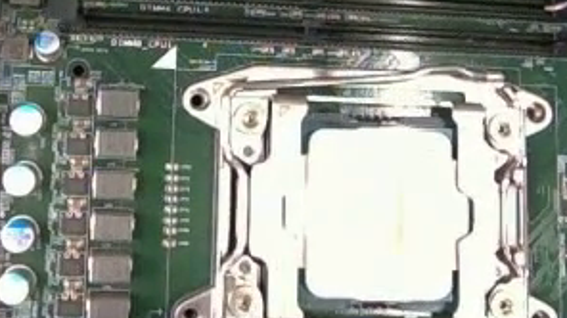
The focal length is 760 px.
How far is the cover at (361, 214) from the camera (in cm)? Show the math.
Actual size ~ 8.2 cm
Opposite edges: (216, 213), (524, 217)
Apparent size = sqrt((524 - 216)**2 + (217 - 213)**2) = 308 px
Distance = focal length * actual size / apparent size = 760 * 8.2 / 308 = 20.2 cm
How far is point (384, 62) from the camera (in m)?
0.206
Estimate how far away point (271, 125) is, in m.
0.196
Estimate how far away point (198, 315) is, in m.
0.194
